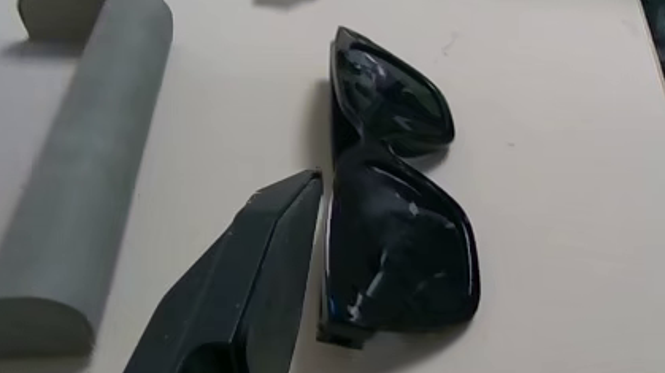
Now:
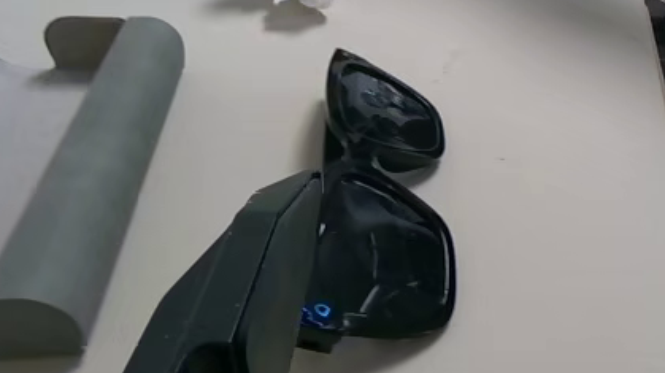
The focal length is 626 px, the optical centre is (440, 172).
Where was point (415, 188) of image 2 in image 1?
[429, 174]
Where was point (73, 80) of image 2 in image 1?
[55, 53]
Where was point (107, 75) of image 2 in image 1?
[97, 49]
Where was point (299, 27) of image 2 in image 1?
[290, 2]
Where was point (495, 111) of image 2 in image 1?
[499, 96]
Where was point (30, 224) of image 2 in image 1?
[30, 213]
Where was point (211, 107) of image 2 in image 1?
[205, 85]
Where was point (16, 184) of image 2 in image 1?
out of view
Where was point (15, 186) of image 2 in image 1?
out of view
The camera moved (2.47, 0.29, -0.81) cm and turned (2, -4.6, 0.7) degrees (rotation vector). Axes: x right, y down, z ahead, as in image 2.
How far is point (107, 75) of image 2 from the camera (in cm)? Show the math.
In image 1: (97, 49)
Lens distortion: small
Corrected for the turn = (97, 49) rotated by (-2, 4.6, -0.7) degrees = (160, 80)
Parallax in x = 160 - 107 = 53 px
Pixels from centre = 160 - 440 = -280 px
Depth = (focal length * move right - pixels from centre * move ahead) / parallax = (626 * 2.47 - (-280) * (-0.81)) / 53 = (1546.22 - 226.8) / 53 = 1319.42 / 53 = 24.9 cm
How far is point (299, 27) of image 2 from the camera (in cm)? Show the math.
In image 1: (290, 2)
Lens distortion: small
Corrected for the turn = (290, 2) rotated by (-2, 4.6, -0.7) degrees = (341, 29)
Parallax in x = 341 - 299 = 42 px
Pixels from centre = 341 - 440 = -99 px
Depth = (focal length * move right - pixels from centre * move ahead) / parallax = (626 * 2.47 - (-99) * (-0.81)) / 42 = (1546.22 - 80.19) / 42 = 1466.03 / 42 = 34.9 cm
